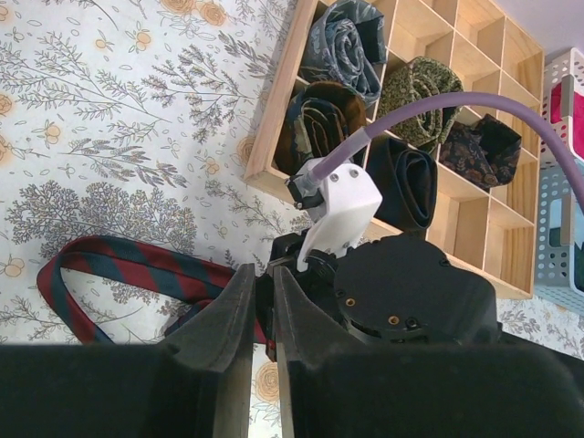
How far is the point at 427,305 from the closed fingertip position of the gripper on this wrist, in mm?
74

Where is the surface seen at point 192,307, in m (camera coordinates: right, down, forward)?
(-0.093, 0.082, 0.362)

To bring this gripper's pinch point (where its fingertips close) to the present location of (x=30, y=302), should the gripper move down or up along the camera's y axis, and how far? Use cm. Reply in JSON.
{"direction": "down", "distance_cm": 4.6}

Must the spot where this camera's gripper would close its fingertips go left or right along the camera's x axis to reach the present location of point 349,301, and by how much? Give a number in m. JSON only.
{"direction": "right", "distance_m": 0.037}

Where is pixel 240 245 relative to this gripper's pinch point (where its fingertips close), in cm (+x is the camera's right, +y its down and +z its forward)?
(-4.3, 0.7, 24.9)

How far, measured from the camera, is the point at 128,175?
0.351m

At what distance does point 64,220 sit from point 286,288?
27.9 cm

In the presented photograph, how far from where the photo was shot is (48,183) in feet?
1.038

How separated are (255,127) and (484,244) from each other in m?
0.339

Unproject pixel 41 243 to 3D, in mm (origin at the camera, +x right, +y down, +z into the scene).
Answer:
(-204, 20, 307)

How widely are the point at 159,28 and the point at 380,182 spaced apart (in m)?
0.283

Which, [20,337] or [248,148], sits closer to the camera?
[20,337]

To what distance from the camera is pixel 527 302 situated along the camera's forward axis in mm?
643

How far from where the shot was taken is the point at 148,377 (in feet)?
0.128

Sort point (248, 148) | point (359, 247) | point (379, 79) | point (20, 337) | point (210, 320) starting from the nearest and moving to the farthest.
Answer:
1. point (210, 320)
2. point (359, 247)
3. point (20, 337)
4. point (248, 148)
5. point (379, 79)

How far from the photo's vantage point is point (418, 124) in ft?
1.536

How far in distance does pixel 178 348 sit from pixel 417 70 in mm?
510

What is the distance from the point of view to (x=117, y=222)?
34.0 cm

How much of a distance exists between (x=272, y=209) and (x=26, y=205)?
0.228 m

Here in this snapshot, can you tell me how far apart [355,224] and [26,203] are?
0.261 metres

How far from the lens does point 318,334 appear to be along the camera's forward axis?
0.271ft

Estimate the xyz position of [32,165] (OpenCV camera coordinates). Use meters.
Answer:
(-0.215, -0.044, 0.312)

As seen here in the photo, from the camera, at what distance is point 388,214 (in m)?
0.445

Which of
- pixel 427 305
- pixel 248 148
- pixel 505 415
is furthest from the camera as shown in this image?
pixel 248 148

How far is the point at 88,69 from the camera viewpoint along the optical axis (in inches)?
13.70

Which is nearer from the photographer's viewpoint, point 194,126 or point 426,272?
point 426,272

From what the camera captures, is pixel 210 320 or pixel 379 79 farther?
pixel 379 79
